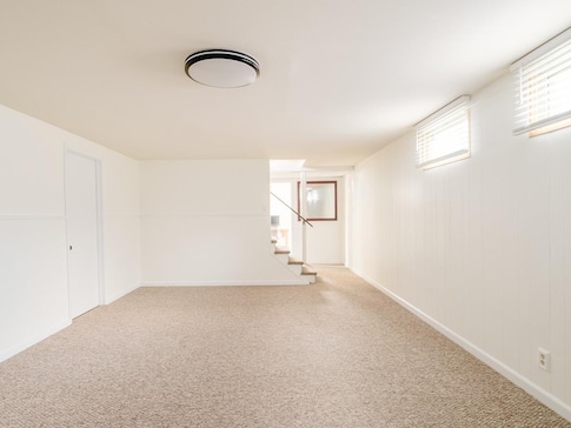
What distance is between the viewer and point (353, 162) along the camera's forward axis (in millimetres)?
5987

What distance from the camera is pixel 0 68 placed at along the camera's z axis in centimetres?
189

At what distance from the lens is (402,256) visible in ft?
13.2

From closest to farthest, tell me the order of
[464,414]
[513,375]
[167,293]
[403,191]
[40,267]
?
[464,414] → [513,375] → [40,267] → [403,191] → [167,293]

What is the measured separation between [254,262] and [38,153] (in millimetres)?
3431

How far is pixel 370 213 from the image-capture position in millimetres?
5321

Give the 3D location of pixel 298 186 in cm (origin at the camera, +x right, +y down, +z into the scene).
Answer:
(31, -68, 732)

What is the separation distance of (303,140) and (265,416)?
3.18 m

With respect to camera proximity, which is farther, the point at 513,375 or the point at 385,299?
the point at 385,299

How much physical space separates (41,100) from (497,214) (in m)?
3.80

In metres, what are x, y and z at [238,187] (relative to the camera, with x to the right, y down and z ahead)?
(-0.86, -0.48, 5.28)

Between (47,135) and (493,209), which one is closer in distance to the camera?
(493,209)

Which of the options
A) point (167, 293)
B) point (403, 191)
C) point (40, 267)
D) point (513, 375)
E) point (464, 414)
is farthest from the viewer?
point (167, 293)

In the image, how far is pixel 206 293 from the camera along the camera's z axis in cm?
467

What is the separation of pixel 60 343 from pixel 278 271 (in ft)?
10.7

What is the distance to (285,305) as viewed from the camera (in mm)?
4040

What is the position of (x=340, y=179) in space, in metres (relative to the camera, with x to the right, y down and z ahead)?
(1.36, -0.86, 7.32)

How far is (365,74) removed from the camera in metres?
2.11

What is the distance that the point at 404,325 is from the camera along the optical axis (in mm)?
3269

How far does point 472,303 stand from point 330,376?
141 cm

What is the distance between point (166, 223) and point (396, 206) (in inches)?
152

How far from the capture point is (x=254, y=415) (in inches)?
69.0

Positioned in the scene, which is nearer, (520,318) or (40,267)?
(520,318)
